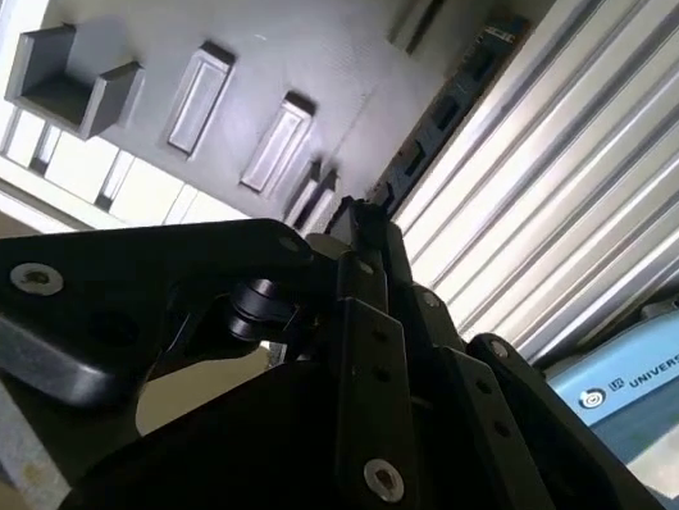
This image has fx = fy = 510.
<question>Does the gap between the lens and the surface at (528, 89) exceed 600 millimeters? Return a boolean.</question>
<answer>false</answer>
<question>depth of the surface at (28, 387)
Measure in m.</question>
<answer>Roughly 0.067 meters from the viewpoint.</answer>
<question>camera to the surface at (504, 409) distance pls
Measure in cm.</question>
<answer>Close to 8.6 centimeters.</answer>
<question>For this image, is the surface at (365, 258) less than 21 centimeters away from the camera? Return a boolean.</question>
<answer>true</answer>
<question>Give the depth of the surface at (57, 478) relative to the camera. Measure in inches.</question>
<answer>I'd estimate 2.3 inches.</answer>
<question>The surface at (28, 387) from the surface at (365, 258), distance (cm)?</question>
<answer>The distance is about 7.7 centimeters.</answer>
